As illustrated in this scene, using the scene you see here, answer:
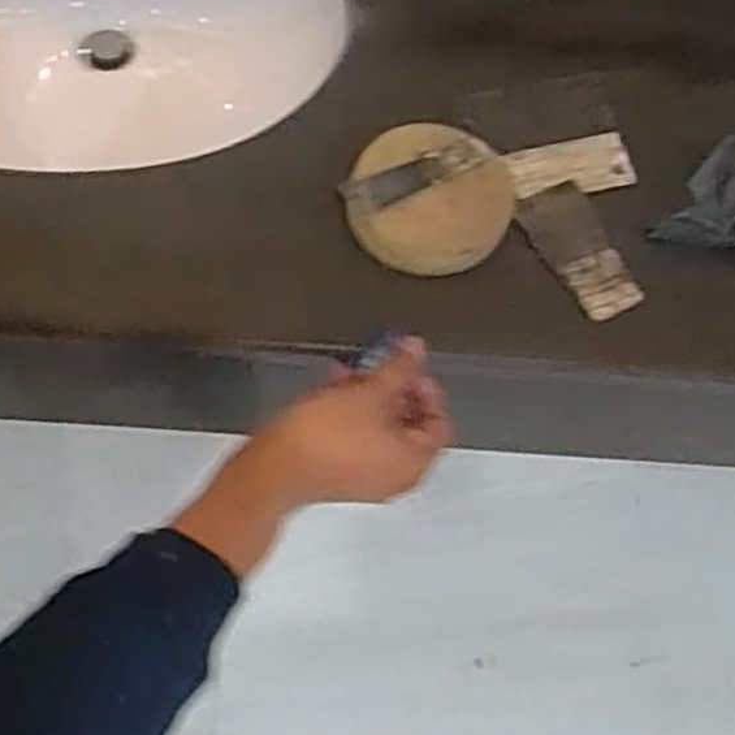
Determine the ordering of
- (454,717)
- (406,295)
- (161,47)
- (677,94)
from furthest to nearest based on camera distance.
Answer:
(454,717) → (161,47) → (677,94) → (406,295)

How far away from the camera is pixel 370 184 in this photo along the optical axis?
588 mm

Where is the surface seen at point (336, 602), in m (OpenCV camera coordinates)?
(-0.046, 0.335, 1.330)

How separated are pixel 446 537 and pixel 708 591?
367 millimetres

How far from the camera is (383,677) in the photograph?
1.29 metres

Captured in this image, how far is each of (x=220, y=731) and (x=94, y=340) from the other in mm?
864

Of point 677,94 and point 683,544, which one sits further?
point 683,544

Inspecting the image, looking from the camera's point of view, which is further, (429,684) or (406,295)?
(429,684)

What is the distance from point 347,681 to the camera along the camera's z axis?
129.1 centimetres

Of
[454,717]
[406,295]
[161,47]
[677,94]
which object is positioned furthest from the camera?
[454,717]

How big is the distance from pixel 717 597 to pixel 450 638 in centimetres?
37.8

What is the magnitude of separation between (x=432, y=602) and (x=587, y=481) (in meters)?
0.29

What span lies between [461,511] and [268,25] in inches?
30.27

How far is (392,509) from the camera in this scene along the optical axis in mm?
1374

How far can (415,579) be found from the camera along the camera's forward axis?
4.407 feet

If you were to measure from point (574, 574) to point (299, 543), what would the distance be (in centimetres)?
39.1

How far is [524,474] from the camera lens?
4.533 ft

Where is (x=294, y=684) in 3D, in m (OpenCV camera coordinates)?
(-0.102, 0.438, 1.287)

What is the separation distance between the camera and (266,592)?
1.33 metres

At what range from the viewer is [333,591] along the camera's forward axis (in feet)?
4.38

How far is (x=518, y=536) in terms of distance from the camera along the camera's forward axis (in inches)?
53.64

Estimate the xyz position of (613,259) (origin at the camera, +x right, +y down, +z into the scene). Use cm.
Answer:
(15.9, -7.1, 61.4)

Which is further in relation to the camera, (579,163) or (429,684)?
(429,684)
